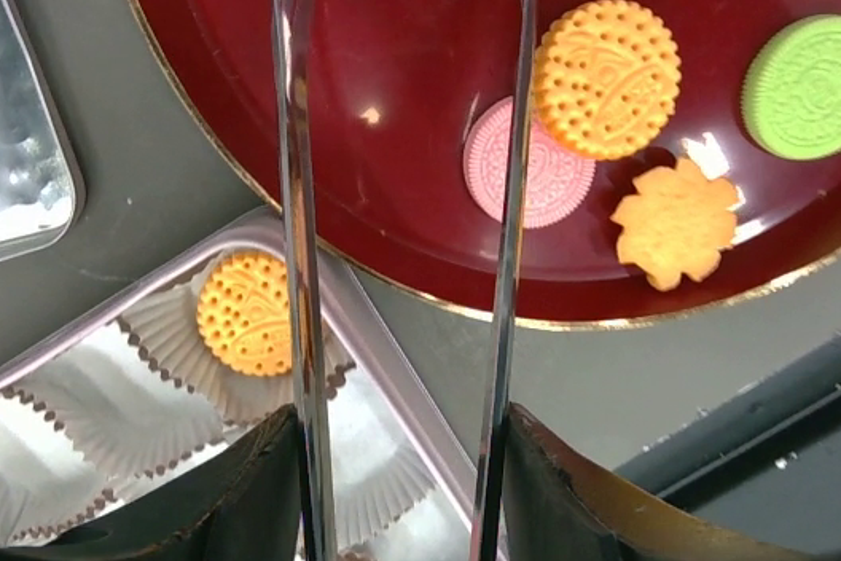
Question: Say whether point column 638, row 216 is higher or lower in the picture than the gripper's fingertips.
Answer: Higher.

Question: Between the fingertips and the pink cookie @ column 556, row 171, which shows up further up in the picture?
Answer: The pink cookie @ column 556, row 171.

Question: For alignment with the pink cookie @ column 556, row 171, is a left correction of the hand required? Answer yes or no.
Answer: No.

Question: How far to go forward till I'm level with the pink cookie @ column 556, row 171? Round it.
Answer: 0.10 m.

